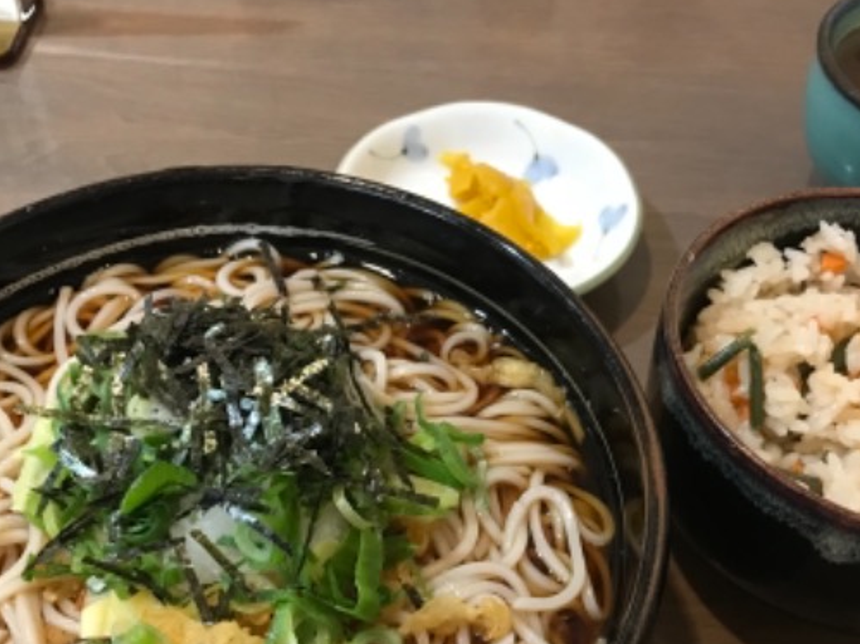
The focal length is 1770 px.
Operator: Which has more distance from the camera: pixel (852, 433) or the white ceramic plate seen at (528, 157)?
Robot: The white ceramic plate seen at (528, 157) sits farther back.
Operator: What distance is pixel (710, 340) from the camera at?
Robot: It's roughly 42.8 centimeters from the lens.
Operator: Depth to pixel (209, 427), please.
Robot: Estimated at 38.2 centimeters.
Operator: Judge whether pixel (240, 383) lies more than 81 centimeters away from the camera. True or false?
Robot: False
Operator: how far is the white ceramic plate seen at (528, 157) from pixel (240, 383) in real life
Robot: Just about 18.2 centimeters.
